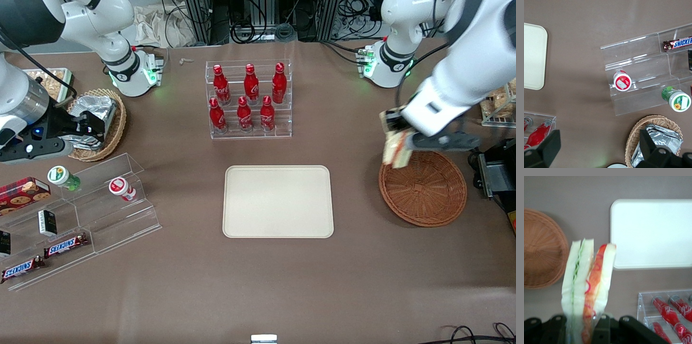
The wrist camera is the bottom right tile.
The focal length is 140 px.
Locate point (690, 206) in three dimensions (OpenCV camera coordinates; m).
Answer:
(0.314, -0.203, 0.534)

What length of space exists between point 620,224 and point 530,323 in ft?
1.559

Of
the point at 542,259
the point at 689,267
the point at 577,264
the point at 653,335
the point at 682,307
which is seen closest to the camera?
the point at 653,335

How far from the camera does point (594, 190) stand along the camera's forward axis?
0.485 m

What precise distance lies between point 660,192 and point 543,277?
549 millimetres

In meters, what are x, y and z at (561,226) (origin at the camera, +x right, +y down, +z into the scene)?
(-0.174, -0.125, 0.506)

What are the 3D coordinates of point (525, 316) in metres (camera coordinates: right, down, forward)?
(-0.375, 0.256, 0.592)

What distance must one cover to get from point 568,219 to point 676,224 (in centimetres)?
42.0

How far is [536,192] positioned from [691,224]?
23.47 inches

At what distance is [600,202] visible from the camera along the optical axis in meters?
0.498

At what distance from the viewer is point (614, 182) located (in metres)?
0.485

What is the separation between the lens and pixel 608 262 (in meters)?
0.144

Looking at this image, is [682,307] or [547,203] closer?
[547,203]

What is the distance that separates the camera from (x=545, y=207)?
0.482 m

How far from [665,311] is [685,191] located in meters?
0.463

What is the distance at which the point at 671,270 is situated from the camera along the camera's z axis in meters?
0.600

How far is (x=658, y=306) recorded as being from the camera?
58.3 cm

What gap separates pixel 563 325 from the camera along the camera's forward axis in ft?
0.339

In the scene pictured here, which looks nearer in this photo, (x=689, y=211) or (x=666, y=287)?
(x=689, y=211)

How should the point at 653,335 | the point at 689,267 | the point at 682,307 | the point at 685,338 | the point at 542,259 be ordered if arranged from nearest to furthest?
the point at 653,335
the point at 685,338
the point at 542,259
the point at 682,307
the point at 689,267

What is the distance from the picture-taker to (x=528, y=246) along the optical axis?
505 mm

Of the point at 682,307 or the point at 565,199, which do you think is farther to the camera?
the point at 682,307

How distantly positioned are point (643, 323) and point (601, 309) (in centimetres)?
62.2
